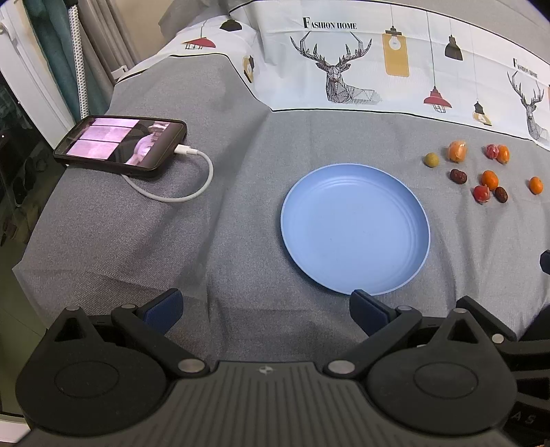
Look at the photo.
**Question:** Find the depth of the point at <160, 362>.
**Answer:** That's 60 millimetres.

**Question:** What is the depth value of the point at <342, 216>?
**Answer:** I'd estimate 335 millimetres.

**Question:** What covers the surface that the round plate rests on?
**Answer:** A grey cloth

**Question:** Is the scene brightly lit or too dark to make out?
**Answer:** The scene is brightly lit and easy to make out.

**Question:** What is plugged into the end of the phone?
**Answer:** A white cable

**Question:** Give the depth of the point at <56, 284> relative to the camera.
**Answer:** Somewhere near 149 millimetres.

